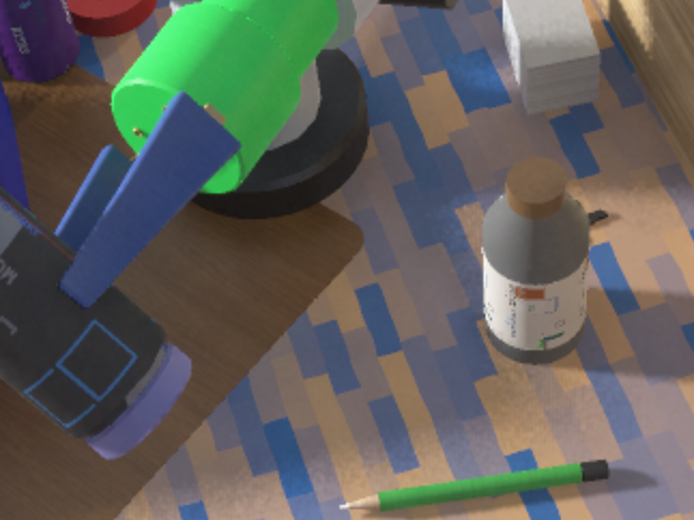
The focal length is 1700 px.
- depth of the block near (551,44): 105.3 centimeters
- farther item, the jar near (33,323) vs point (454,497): Point (454,497)
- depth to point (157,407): 73.5 centimeters
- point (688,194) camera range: 103.2 centimeters
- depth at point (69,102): 112.0 centimeters
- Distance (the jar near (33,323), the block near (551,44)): 45.2 centimeters
